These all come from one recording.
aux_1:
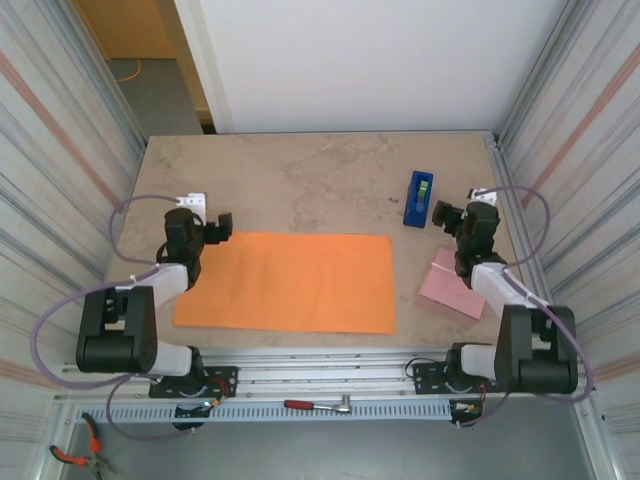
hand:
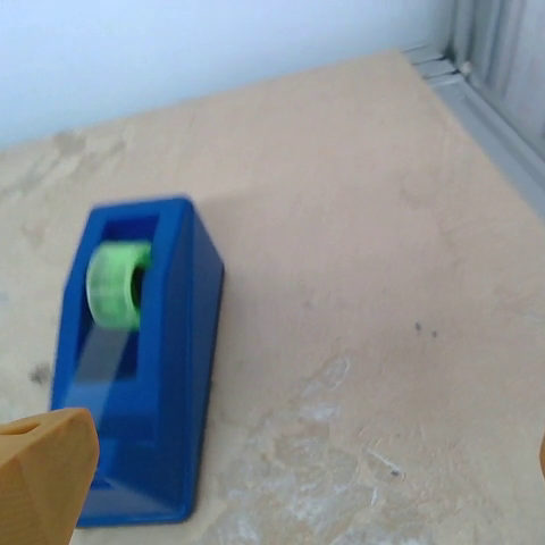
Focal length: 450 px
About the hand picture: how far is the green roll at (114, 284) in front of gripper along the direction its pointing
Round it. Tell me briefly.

Looks like 4 inches.

